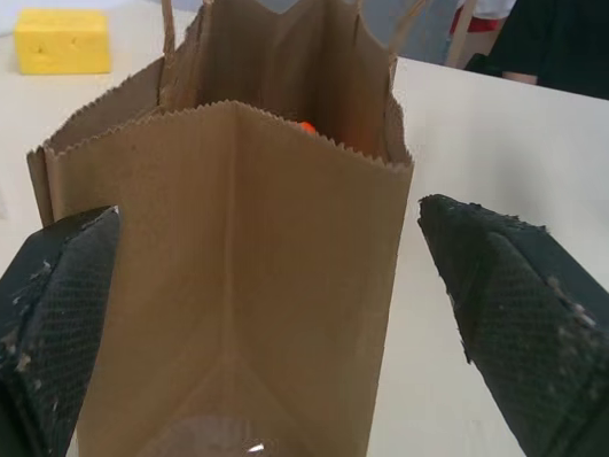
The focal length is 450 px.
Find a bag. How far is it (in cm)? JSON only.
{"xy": [243, 342], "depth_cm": 16.7}
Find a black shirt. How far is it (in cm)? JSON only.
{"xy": [554, 38], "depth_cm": 86.4}
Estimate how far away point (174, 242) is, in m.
0.131
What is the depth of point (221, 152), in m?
0.135
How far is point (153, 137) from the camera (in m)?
0.111
